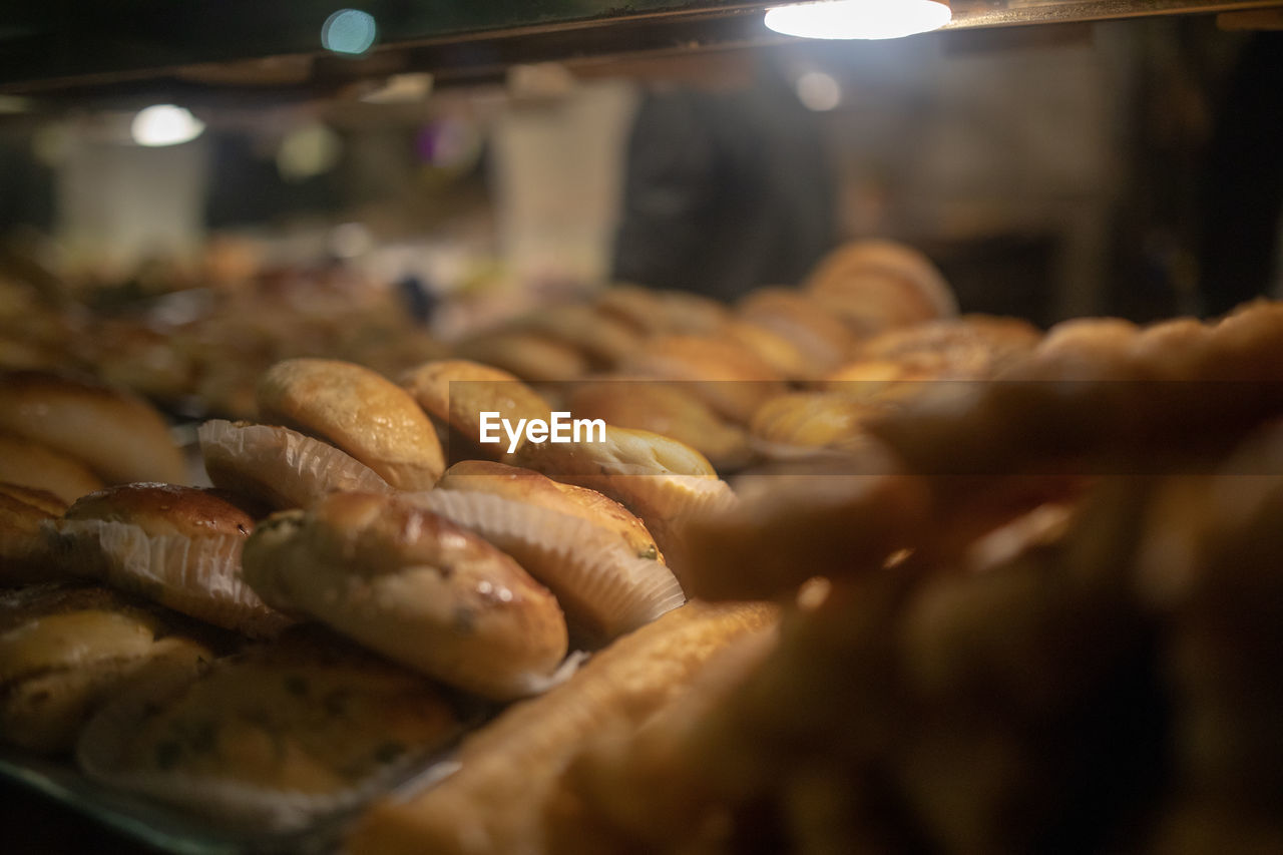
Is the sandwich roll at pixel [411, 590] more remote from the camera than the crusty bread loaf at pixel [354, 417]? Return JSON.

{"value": false}

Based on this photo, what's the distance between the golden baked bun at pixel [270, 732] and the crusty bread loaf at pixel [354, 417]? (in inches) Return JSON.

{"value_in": 6.3}

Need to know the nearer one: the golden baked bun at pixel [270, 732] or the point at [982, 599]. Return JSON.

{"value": "point at [982, 599]"}

